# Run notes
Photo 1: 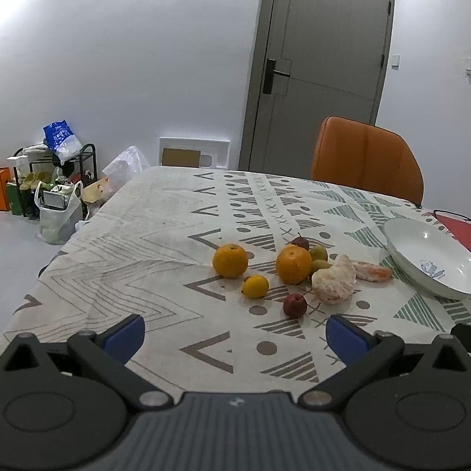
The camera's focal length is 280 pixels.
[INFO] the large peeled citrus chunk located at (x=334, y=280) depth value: 29.8 cm
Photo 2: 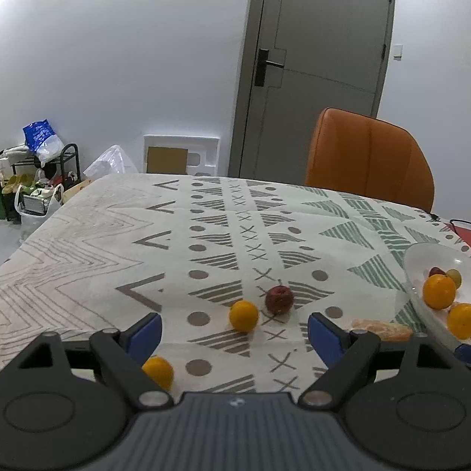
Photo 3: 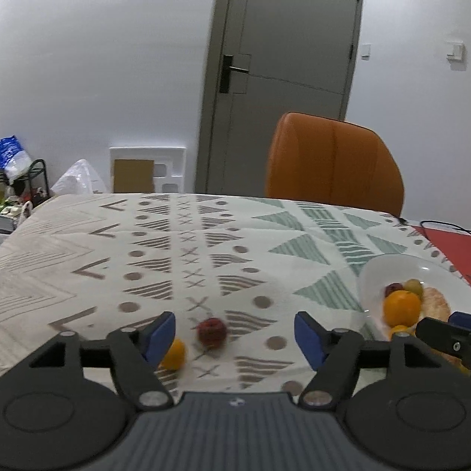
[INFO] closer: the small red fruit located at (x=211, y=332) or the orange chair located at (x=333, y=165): the small red fruit
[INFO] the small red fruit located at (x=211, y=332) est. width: 2.6 cm
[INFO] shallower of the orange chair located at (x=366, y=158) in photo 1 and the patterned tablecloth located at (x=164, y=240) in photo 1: the patterned tablecloth
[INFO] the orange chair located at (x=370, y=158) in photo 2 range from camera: 76.2 cm
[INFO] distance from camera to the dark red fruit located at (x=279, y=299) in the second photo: 23.9 cm
